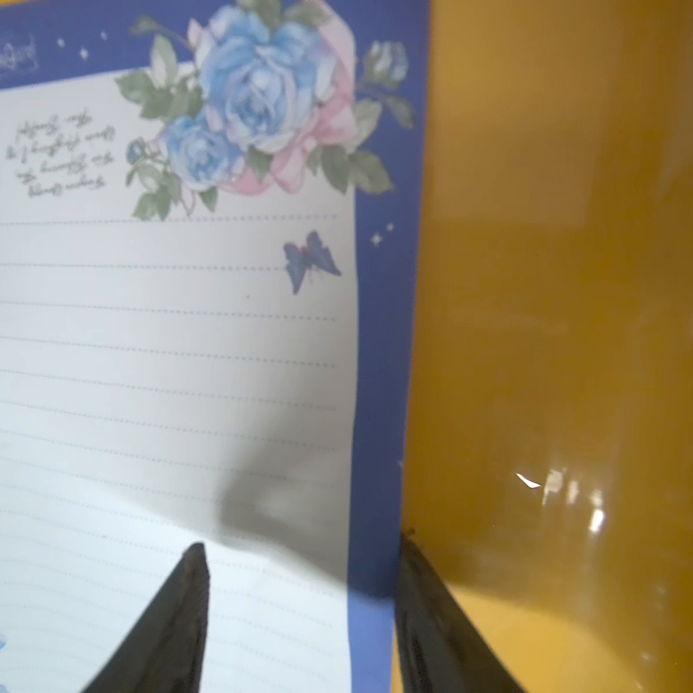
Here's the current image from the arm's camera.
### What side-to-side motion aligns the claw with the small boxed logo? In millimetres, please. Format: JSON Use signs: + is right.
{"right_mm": -61}

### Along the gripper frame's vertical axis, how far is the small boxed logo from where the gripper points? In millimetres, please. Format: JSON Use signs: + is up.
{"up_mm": 102}

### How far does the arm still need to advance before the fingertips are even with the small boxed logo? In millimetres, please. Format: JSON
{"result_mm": 34}

